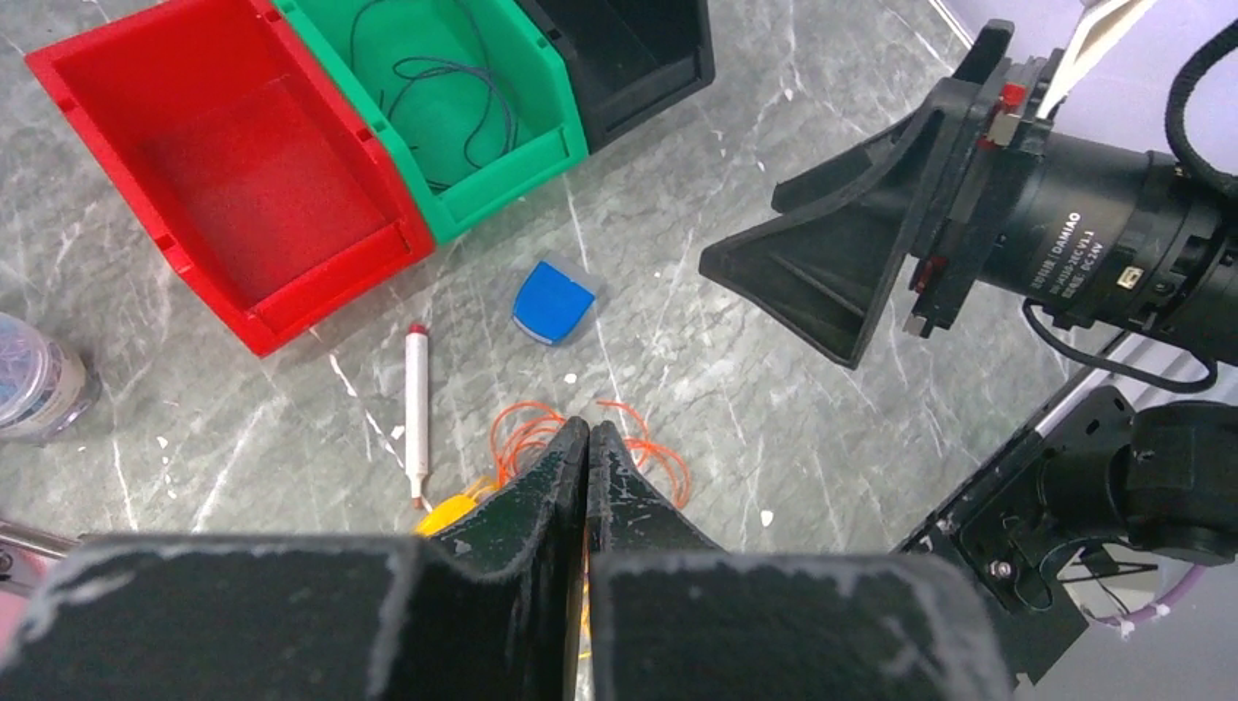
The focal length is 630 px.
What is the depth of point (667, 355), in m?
0.435
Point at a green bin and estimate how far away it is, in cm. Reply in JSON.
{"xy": [444, 127], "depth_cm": 43.7}
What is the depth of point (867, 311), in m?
0.220
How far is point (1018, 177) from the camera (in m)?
0.195
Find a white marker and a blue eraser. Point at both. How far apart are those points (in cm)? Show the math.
White marker: at (419, 336), depth ≈ 39.2 cm
Blue eraser: at (556, 295), depth ≈ 40.6 cm
Difference in the image plane ≈ 8.8 cm
Depth difference = 40.6 - 39.2 = 1.4 cm
Distance = √(difference in the image plane² + depth difference²) = √(8.8² + 1.4²) = 8.9 cm
